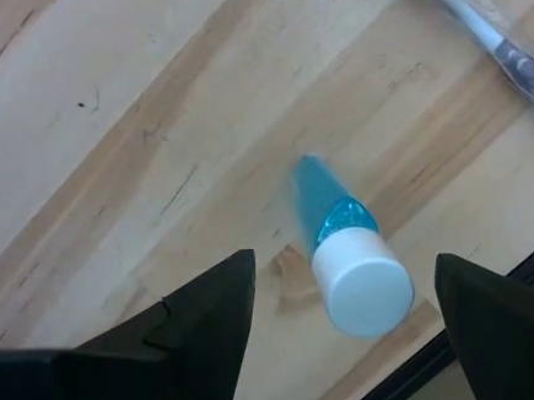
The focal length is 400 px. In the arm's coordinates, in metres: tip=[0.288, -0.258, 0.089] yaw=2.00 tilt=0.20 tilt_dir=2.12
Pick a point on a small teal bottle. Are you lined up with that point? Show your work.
Small teal bottle: pixel (365, 282)
Spot straight below the gripper: (347, 268)
Gap right in the image ≈ 0.001 m
Gap up in the image ≈ 0.003 m
Image right, in the arm's axes = (cos(yaw), sin(yaw)) = (cos(2.00), sin(2.00)) = (-0.416, 0.909)
Image up, in the arm's axes = (-sin(yaw), cos(yaw)) = (-0.909, -0.416)
Move = gap right × image right + gap up × image up = 0.001 × (-0.416, 0.909) + 0.003 × (-0.909, -0.416) = (-0.003, 0.000) m
Target = tip + move = (0.288, -0.258) + (-0.003, 0.000) = (0.285, -0.258) m
Length of the move = √((-0.003)² + 0.000²) = 0.003 m
Lined up (within 0.02 m)? 0.003 < 0.02, so yes
